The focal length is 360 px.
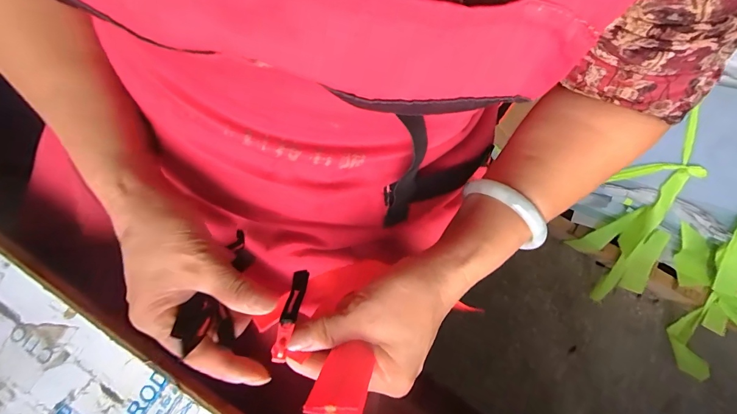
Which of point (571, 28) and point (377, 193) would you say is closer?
point (571, 28)

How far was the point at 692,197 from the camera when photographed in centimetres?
84.7

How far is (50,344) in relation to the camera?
29.3cm

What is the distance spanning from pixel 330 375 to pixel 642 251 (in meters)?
1.003

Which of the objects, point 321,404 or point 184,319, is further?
point 184,319

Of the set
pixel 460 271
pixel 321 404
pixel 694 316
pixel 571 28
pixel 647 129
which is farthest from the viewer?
pixel 694 316

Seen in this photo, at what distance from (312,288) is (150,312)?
0.107 meters

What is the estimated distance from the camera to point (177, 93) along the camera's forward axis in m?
0.234

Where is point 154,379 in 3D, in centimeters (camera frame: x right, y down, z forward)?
(-17.0, 13.7, 28.5)

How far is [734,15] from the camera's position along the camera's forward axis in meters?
0.183

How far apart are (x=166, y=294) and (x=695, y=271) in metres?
1.175

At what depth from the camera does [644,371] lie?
1.008 m

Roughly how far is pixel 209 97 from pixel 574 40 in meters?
0.200

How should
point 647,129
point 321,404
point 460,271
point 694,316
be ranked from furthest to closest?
point 694,316, point 647,129, point 460,271, point 321,404

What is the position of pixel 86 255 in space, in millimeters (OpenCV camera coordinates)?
(-278, 48, 353)

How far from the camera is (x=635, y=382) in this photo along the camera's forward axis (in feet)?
3.294

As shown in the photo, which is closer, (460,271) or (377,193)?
(460,271)

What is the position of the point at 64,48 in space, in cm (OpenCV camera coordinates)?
(-20.7, -10.8, 24.5)

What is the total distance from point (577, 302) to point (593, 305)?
0.044m

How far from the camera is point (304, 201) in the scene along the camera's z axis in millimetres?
276

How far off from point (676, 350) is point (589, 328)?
0.224 metres

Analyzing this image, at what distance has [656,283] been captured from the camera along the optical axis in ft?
3.232

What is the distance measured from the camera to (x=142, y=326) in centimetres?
22.6
